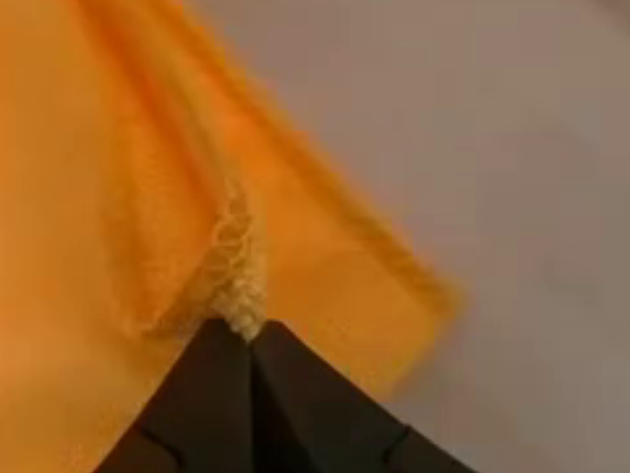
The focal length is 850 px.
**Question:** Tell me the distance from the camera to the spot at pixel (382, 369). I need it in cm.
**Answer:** 13.9cm

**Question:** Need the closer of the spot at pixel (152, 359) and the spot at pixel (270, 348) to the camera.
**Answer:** the spot at pixel (270, 348)

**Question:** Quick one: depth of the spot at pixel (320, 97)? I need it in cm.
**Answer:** 14.8cm

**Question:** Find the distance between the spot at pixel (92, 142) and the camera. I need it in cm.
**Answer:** 14.8cm

